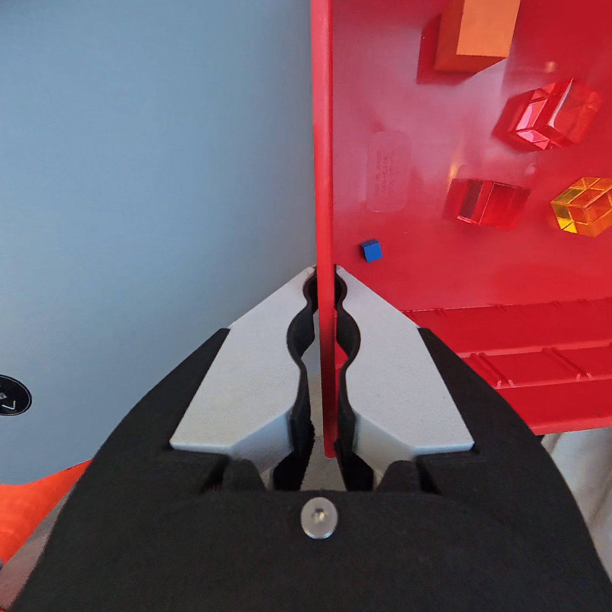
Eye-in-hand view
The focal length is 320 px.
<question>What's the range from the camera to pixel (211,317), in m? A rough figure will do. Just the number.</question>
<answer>0.22</answer>
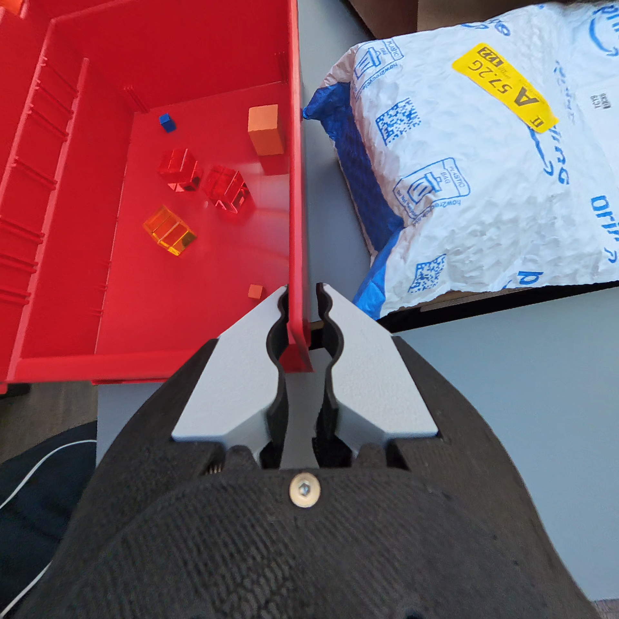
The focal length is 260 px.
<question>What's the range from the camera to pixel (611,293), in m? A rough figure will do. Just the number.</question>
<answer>0.17</answer>
